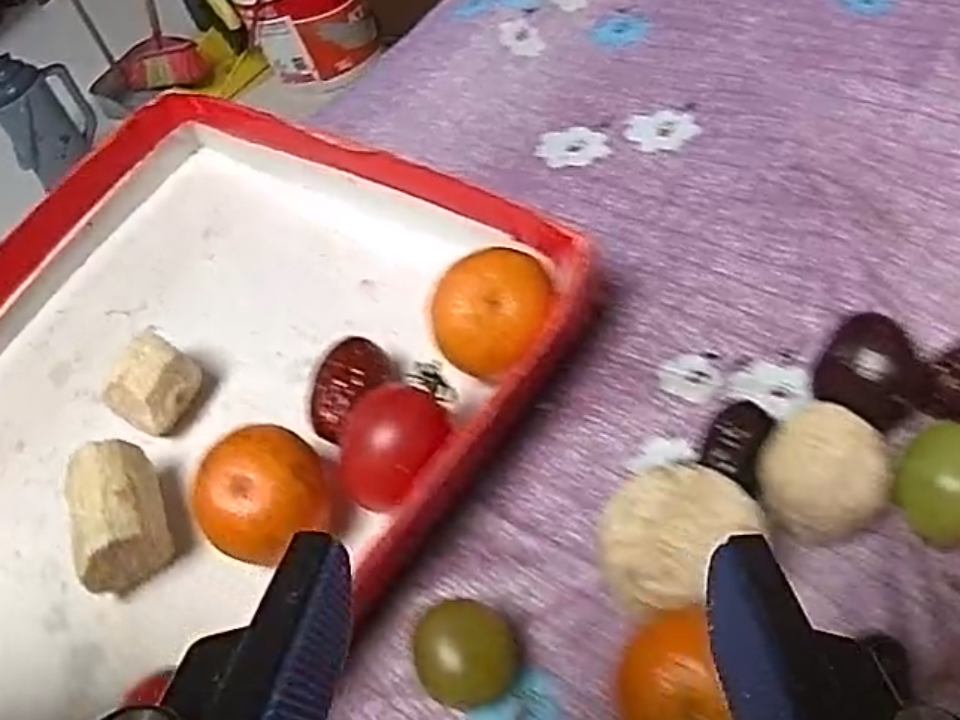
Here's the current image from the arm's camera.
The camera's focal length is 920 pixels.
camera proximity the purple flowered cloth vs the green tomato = green tomato
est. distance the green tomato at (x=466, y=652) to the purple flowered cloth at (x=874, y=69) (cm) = 24
